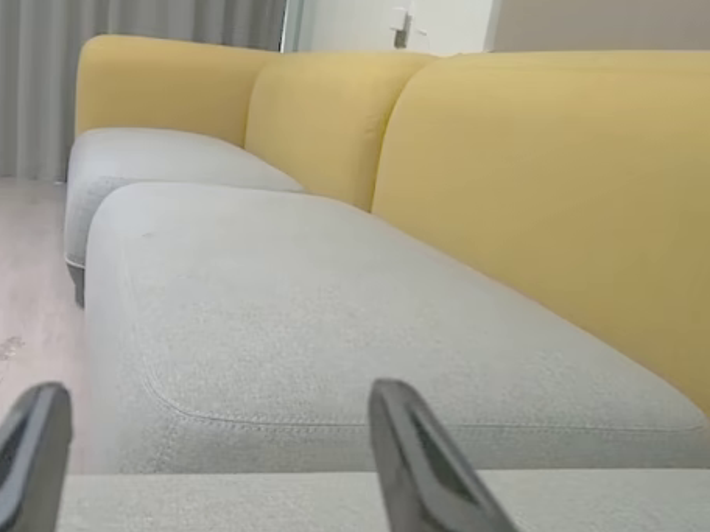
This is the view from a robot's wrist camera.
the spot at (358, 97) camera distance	1796 mm
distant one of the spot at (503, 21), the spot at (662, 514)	the spot at (503, 21)
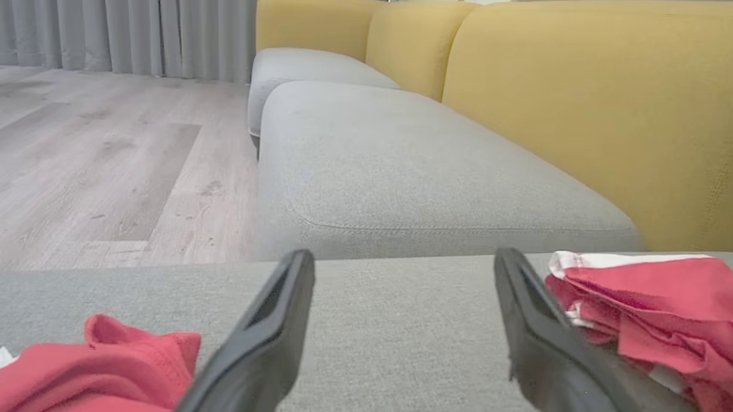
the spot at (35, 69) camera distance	3022 mm
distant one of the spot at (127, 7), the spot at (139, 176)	the spot at (127, 7)
